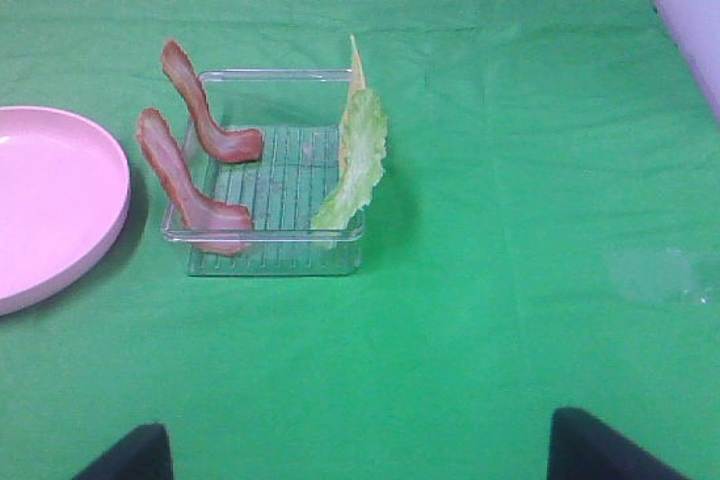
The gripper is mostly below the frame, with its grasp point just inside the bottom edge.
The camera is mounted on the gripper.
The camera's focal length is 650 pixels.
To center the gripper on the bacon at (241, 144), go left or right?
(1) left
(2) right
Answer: (1)
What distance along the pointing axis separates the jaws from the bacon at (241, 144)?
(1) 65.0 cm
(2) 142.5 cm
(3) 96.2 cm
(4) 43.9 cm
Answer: (4)
